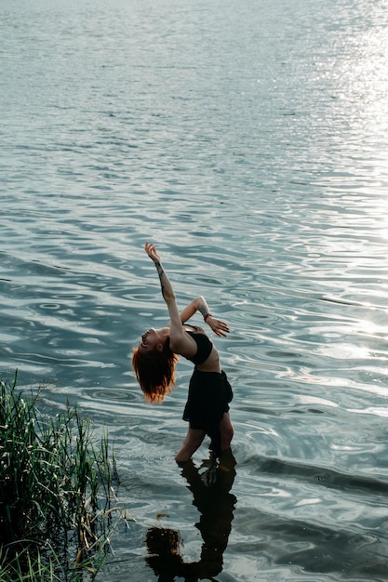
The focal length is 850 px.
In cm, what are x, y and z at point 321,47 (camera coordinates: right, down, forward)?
(802, -1531, 5362)

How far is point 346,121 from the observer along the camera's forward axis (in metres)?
31.5

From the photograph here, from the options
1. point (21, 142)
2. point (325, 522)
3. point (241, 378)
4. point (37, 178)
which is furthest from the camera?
point (21, 142)

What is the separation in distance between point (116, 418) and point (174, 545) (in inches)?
103

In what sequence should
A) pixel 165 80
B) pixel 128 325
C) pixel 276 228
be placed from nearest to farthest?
pixel 128 325 < pixel 276 228 < pixel 165 80

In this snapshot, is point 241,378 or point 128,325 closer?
point 241,378

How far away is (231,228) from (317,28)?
48.7m

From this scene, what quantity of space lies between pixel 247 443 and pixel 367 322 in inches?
159

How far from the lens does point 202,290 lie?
45.3ft

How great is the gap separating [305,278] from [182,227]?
14.3ft

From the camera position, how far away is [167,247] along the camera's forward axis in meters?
16.4

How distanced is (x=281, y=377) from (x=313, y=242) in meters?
6.54

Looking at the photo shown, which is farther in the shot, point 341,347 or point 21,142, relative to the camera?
point 21,142

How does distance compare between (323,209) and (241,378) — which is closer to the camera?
(241,378)

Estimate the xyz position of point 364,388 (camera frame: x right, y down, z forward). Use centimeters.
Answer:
(198, 113, 991)

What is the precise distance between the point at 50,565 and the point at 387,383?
5.48 m

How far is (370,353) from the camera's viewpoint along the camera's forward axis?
10.9 m

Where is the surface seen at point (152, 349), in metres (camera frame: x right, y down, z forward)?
(-0.38, 0.53, 7.73)

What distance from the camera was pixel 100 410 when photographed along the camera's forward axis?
9578 mm

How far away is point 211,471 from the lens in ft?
26.7

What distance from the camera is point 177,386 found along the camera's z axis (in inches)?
404

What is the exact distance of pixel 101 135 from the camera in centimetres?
2927

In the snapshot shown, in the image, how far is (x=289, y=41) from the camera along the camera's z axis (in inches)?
2213
